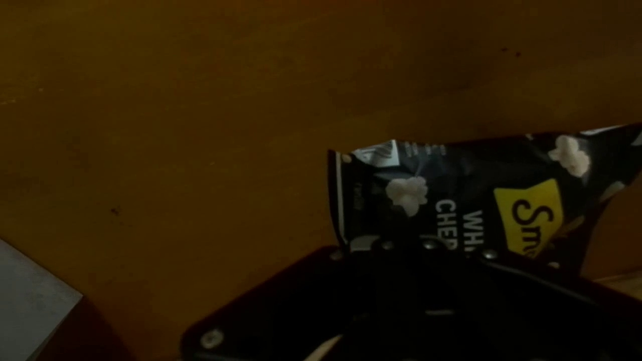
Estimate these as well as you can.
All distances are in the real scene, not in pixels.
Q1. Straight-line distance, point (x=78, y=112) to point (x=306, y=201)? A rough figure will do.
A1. ~5 inches.

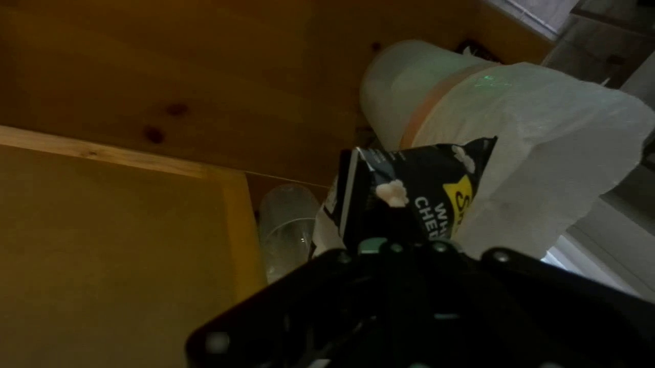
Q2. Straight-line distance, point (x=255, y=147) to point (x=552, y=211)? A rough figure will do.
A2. ~17 inches.

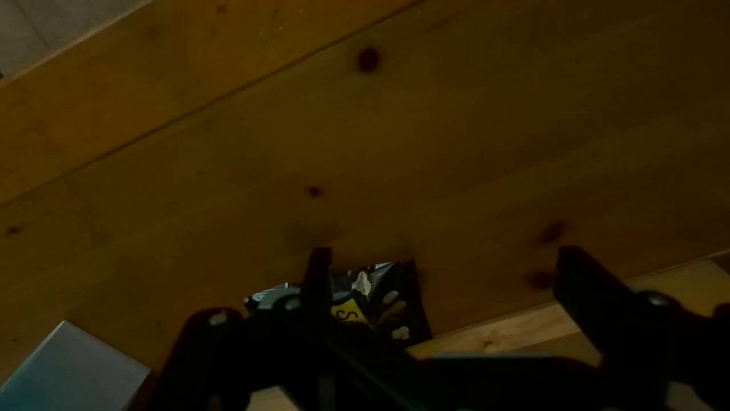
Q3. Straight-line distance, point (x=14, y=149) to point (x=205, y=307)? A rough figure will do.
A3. ~9 inches.

